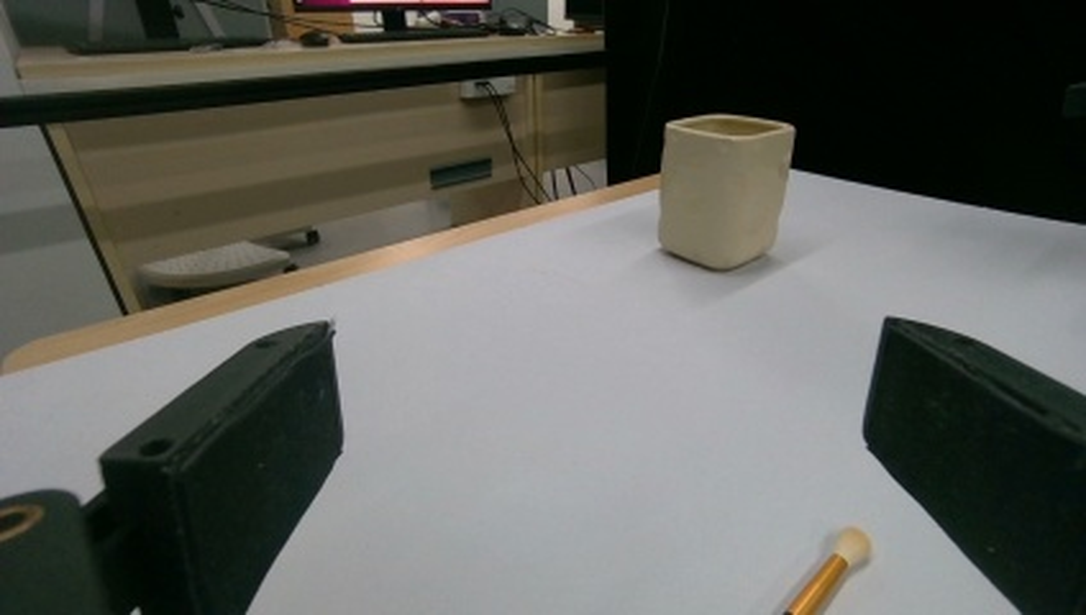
Prompt: Looking at this photo directly, which side of the picture is the cup on, left or right?
Response: right

Prompt: If the image were flipped top to bottom before planning, on which side, left or right, would the cup appear?
Response: right

